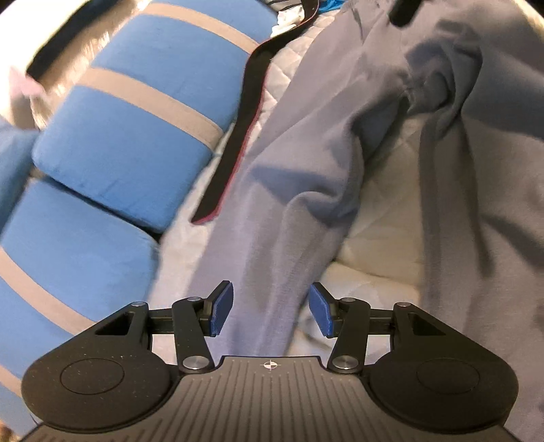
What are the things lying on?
a quilted bedspread
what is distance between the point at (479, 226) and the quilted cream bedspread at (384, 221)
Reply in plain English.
Around 0.068 metres.
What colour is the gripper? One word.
Black
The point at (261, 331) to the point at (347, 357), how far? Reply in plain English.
Best guess: 0.120 metres.
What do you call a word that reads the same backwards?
a palindrome
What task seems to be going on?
handling or folding clothes
